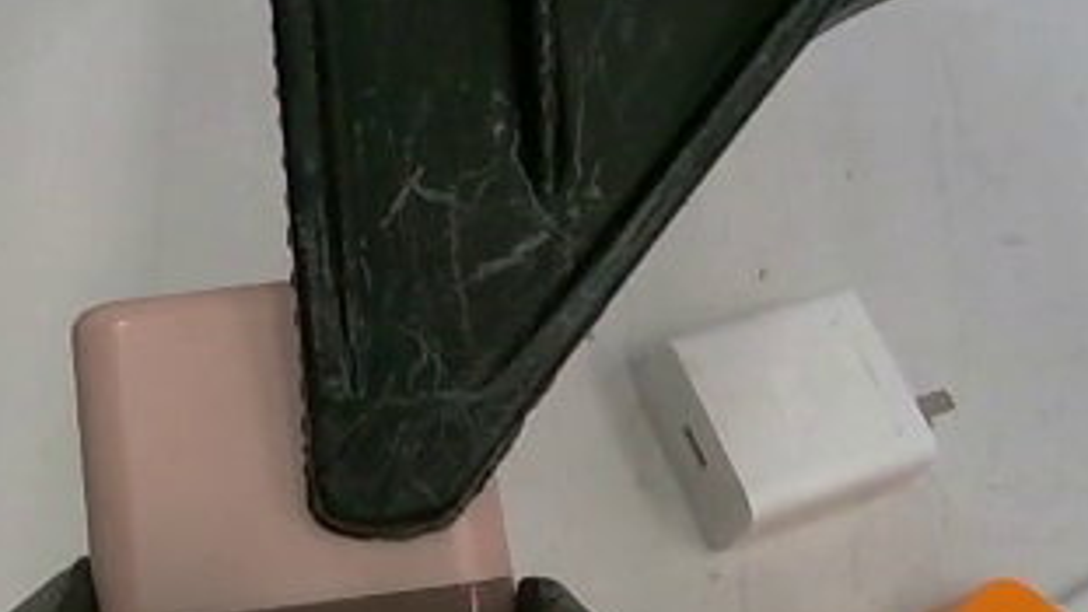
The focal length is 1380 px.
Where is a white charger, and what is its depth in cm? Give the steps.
Pixel: (781, 414)
Opposite edges: (668, 462), (895, 361)
Span in the image = √((895 − 668)² + (462 − 361)²) = 248 px
Actual span ≈ 6.4 cm
Depth = focal length × actual span / span in the image = 1380 × 6.4 / 248 = 35.6 cm
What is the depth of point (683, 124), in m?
0.124
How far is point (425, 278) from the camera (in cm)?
12.4
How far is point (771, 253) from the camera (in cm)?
40.4
